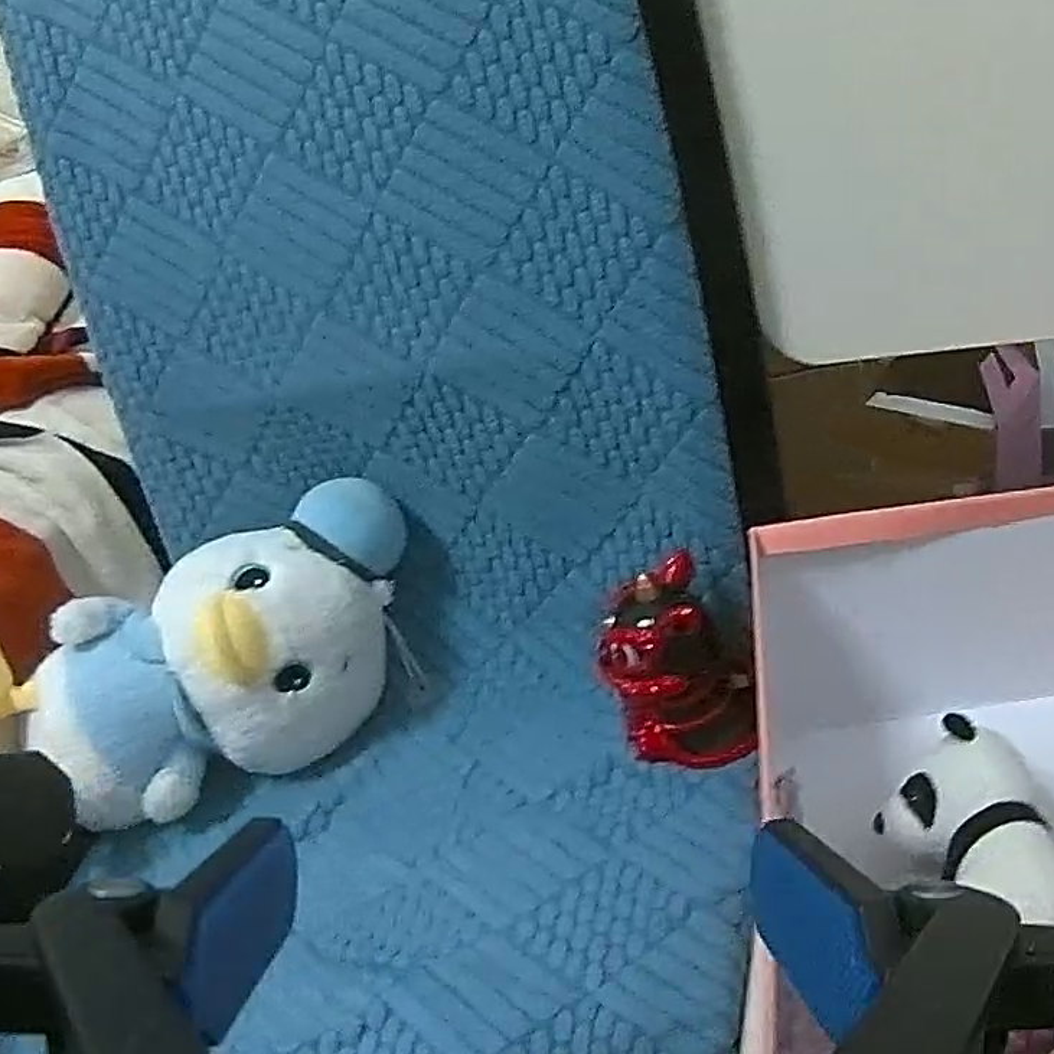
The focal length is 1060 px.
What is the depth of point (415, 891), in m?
0.48
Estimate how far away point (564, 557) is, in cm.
57.0
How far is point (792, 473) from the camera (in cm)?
44.8
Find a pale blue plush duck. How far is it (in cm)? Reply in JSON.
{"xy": [254, 659], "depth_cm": 52.1}
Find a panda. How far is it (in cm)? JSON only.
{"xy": [966, 809], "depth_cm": 37.0}
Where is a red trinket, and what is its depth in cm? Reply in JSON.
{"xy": [687, 691], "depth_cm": 49.0}
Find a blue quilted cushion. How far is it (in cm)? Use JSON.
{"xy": [317, 2], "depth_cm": 43.9}
